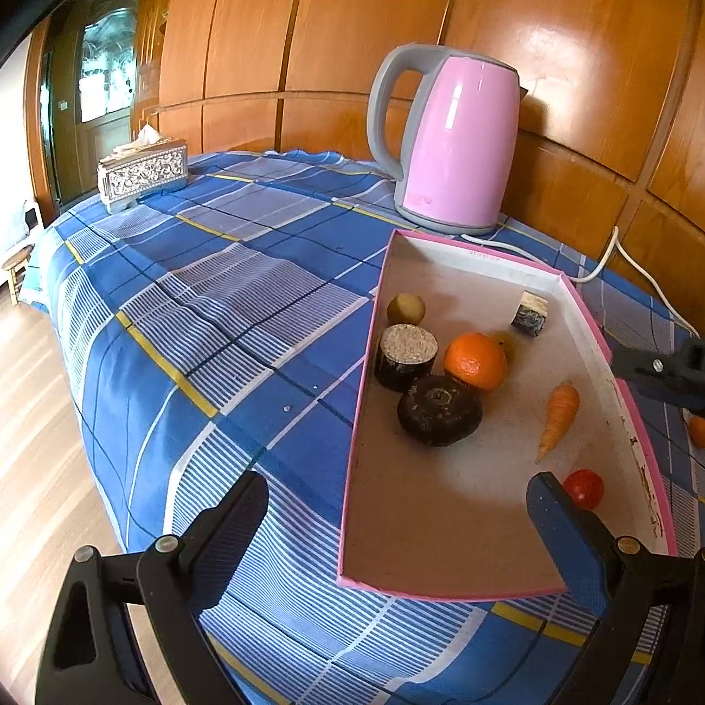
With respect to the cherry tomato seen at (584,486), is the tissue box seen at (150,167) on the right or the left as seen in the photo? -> left
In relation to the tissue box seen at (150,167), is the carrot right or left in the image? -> right
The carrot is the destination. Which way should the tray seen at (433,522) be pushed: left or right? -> right
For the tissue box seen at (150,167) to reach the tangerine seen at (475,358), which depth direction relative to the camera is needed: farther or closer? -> closer
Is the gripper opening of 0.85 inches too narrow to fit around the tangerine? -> Yes.
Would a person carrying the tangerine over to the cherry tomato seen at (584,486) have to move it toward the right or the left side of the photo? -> right
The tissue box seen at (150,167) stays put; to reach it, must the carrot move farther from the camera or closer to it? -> farther
